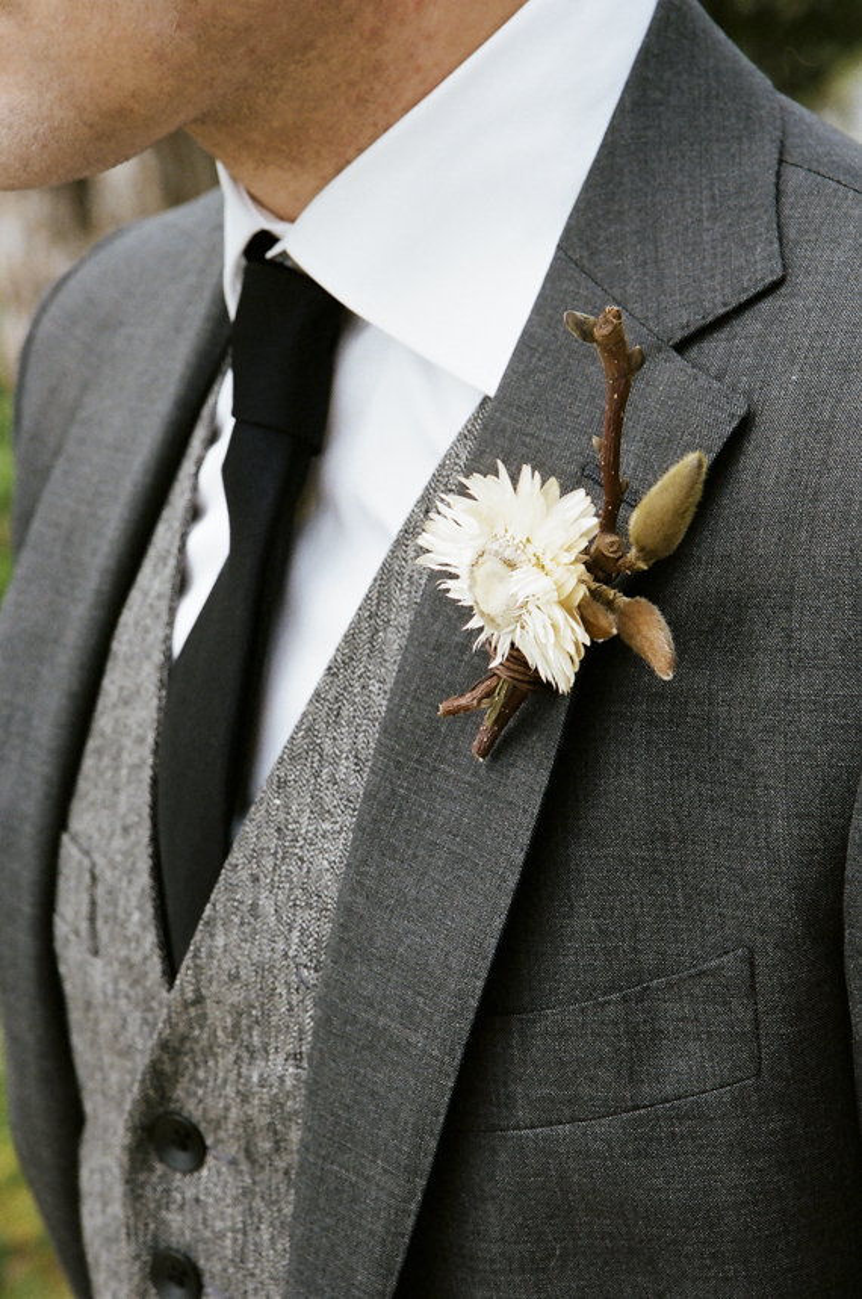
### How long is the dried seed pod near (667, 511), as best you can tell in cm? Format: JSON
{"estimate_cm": 3.8}

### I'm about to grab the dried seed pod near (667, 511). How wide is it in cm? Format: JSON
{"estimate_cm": 1.4}

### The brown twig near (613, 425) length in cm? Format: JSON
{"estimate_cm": 7.4}

